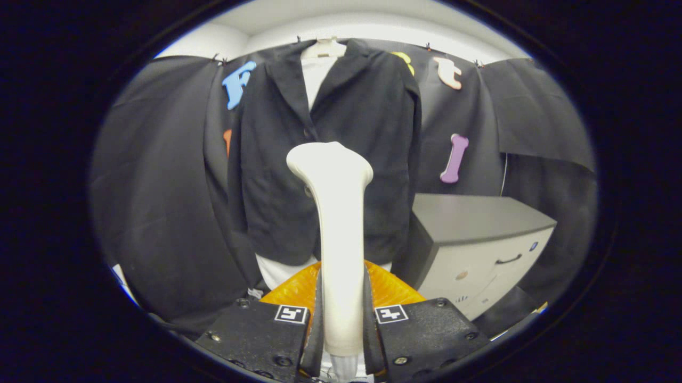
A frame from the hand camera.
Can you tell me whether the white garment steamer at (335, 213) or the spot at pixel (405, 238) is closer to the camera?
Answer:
the white garment steamer at (335, 213)
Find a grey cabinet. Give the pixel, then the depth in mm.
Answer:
(479, 250), 251 mm
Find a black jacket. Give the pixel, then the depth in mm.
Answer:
(277, 175), 324 mm
